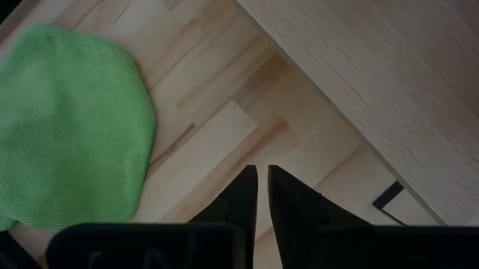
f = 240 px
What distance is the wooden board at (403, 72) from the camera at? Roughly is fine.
12 cm.
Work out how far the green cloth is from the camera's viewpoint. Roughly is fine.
27 cm.
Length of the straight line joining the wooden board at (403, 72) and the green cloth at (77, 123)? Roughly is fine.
31 cm.
